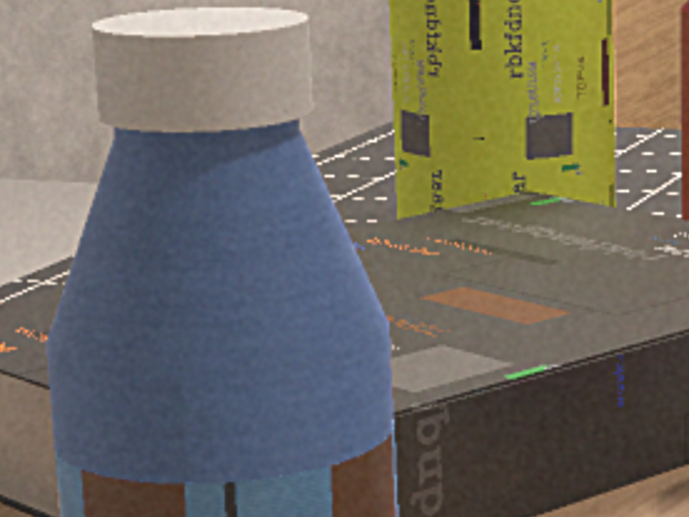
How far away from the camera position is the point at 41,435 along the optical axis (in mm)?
584

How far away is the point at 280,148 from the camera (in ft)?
1.093

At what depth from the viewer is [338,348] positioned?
0.331 meters

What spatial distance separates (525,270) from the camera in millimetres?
665

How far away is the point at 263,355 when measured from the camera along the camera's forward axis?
325 mm
